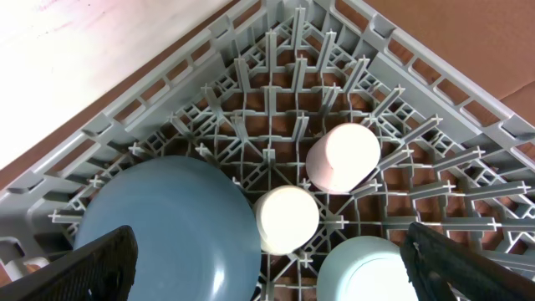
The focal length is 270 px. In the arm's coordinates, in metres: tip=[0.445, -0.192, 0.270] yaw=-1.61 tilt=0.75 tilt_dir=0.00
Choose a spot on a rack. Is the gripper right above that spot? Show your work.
Rack: at (276, 109)
Where the gripper would land: (272, 242)
Error right in the picture ≈ 0.005 m
Error up in the picture ≈ 0.183 m
Picture right, in the arm's axes = (cos(yaw), sin(yaw)) = (cos(-1.61), sin(-1.61)) = (-0.039, -0.999)
Picture up, in the arm's axes = (-sin(yaw), cos(yaw)) = (0.999, -0.039)
Move = error right * picture right + error up * picture up = 0.005 * (-0.039, -0.999) + 0.183 * (0.999, -0.039) = (0.183, -0.012) m
Target = tip + move = (0.445, -0.192) + (0.183, -0.012) = (0.628, -0.204) m
Distance to move = sqrt(0.183^2 + (-0.012)^2) = 0.183 m
Lined up (within 0.02 m)? 0.183 >= 0.02, so no
